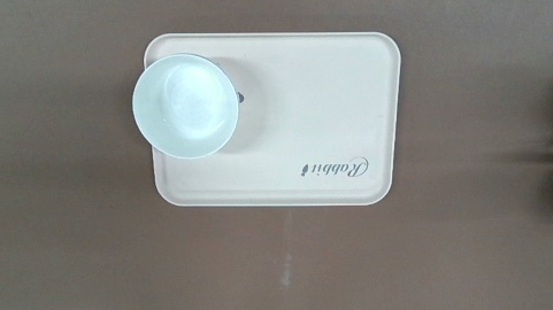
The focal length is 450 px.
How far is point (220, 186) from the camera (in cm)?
59.0
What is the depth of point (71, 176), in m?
0.589
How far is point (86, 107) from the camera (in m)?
0.562
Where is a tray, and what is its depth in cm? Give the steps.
Location: (312, 141)
Edge pixels: (271, 33), (271, 204)
Span in the image = 204 - 33 = 171 px
Physical span ≈ 22.0 cm
Distance from the camera = focal length * physical span / span in the image = 450 * 22.0 / 171 = 57.9 cm
